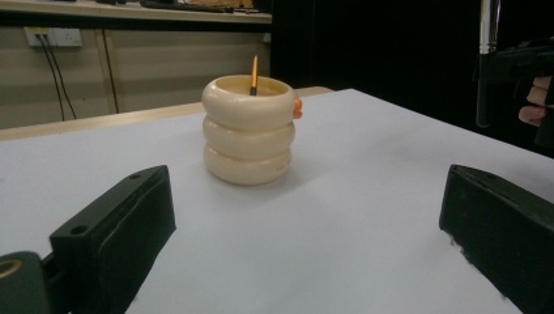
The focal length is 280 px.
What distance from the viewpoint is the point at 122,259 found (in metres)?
0.064

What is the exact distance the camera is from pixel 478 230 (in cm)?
7.0

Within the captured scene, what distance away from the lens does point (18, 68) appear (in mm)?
1093

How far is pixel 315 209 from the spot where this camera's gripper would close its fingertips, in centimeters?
18.1

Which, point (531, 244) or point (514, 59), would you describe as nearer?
point (531, 244)

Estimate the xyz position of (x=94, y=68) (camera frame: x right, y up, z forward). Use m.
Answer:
(-0.823, 0.399, 1.269)

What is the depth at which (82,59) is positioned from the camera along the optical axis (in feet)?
4.013

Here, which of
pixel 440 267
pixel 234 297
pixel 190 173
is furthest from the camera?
pixel 190 173

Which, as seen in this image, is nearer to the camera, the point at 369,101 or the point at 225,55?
the point at 369,101

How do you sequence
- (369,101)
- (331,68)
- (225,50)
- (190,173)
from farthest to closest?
(225,50)
(331,68)
(369,101)
(190,173)

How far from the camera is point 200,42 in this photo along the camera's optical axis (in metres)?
1.570

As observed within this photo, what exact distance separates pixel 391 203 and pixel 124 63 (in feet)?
4.728

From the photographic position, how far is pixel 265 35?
6.064ft

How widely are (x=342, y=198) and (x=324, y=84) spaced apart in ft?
4.284

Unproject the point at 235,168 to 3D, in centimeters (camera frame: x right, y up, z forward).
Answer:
(-4.3, -1.1, 29.5)

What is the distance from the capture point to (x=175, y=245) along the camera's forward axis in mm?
229

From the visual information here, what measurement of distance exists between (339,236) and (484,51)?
0.679ft

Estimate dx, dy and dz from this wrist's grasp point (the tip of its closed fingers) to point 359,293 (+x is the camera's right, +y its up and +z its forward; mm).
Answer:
(51, -93, 94)

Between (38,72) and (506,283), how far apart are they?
152.2 centimetres

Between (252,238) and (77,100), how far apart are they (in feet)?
4.574

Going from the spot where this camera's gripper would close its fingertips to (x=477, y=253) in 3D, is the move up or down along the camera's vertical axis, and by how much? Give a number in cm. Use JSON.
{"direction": "down", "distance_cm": 1.7}

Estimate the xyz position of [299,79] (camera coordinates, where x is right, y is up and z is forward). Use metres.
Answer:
(0.128, 0.441, 1.604)

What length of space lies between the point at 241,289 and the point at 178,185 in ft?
0.462

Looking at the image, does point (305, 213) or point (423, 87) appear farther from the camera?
point (423, 87)

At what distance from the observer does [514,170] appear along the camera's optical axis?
1.337ft

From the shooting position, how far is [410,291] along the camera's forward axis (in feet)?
0.703

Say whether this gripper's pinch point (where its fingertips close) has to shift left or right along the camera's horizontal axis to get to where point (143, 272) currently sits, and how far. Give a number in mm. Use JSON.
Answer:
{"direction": "left", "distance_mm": 44}
